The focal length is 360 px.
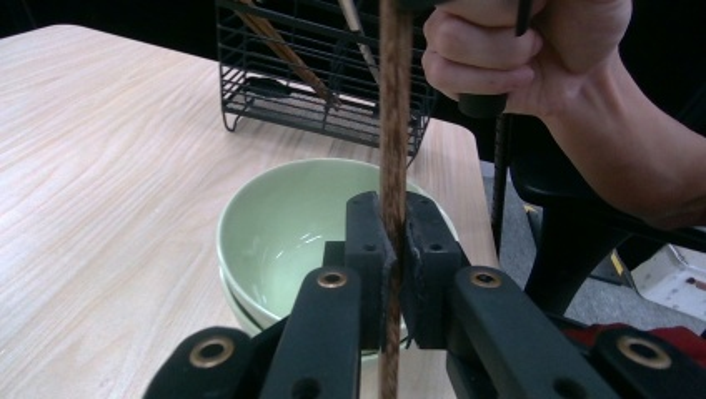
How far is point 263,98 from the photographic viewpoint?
1.306 feet

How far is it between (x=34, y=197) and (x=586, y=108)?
0.391 metres

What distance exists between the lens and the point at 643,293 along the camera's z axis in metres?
1.237

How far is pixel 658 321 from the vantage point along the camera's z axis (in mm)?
1193

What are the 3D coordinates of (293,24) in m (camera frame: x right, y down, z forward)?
(-0.051, -0.148, 0.304)

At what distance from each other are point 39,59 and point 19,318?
36.2 centimetres

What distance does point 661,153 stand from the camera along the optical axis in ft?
0.853

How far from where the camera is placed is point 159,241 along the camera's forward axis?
0.851 feet

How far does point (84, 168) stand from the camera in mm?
298

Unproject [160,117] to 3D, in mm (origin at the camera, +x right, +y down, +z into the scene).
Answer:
(-204, -87, 379)

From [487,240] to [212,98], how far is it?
346 millimetres

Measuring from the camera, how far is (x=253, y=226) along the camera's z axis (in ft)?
0.665

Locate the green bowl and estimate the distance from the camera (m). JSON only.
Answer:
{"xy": [287, 228], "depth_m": 0.226}

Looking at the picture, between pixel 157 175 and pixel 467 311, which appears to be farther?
pixel 157 175

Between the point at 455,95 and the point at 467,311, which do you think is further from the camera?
the point at 455,95

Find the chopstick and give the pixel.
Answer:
(395,125)

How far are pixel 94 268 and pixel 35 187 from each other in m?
0.101

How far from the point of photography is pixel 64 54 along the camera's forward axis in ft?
1.435

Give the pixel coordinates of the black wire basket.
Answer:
[325,82]

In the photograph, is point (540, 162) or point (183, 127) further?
point (540, 162)
